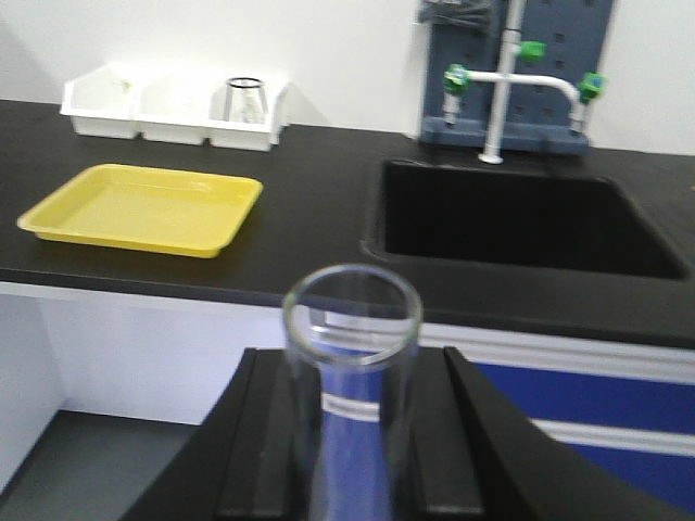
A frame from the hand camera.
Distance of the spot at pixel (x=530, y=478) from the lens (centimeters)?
Roughly 7 cm.
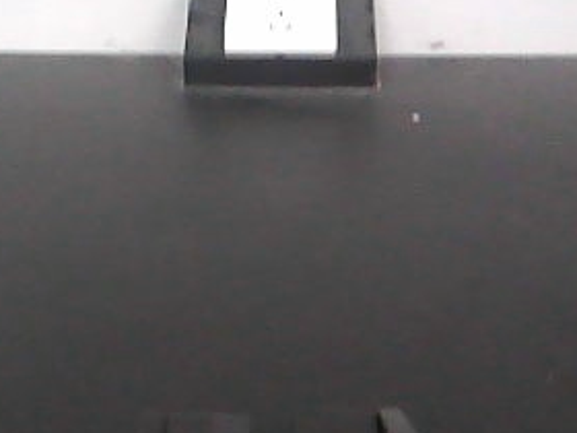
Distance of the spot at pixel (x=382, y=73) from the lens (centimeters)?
Roughly 81 cm.
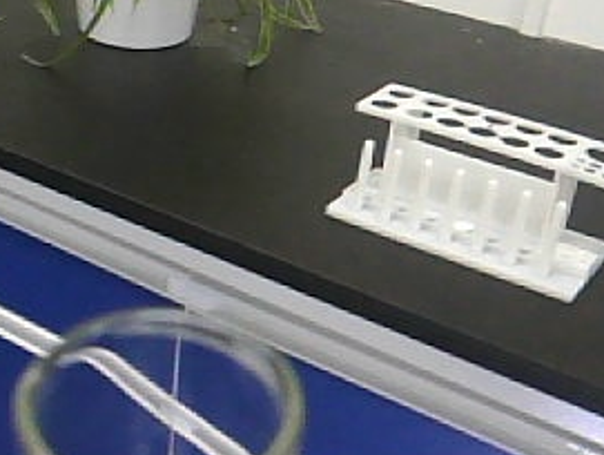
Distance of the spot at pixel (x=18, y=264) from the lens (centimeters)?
Roughly 113 cm.
